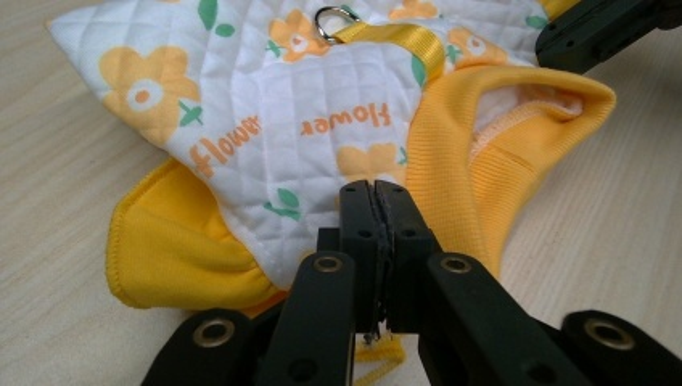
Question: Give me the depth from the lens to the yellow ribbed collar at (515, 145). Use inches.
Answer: 4.8in.

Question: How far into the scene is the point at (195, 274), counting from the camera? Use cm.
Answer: 8.7cm.

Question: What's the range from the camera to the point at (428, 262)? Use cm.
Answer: 7.0cm.

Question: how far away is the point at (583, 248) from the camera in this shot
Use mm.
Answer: 149mm.

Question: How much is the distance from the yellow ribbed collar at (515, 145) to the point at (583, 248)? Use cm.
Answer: 6.6cm.

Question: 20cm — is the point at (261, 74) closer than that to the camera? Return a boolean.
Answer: True

